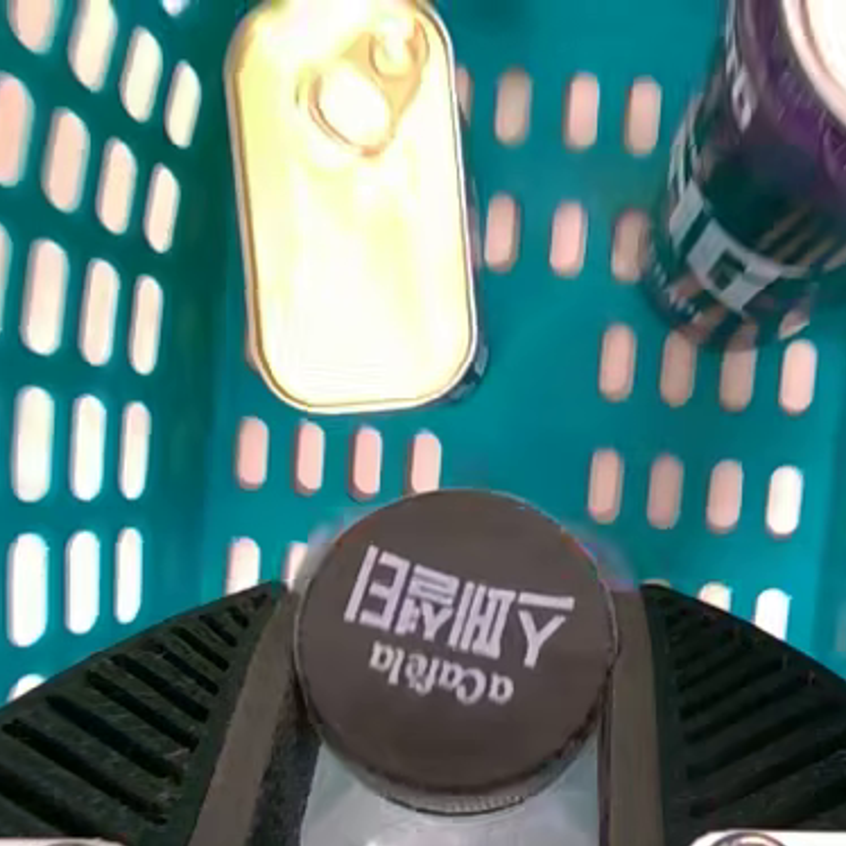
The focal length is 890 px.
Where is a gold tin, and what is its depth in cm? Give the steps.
Pixel: (340, 84)
Opposite edges: (240, 213), (467, 193)
Size in pixels = sqrt((467 - 240)^2 + (213 - 193)^2) = 228 px
Real size ≈ 5.6 cm
Depth = focal length * real size / size in pixels = 890 * 5.6 / 228 = 21.9 cm
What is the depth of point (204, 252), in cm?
25.6
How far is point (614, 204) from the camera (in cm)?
26.1
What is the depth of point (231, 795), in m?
0.084
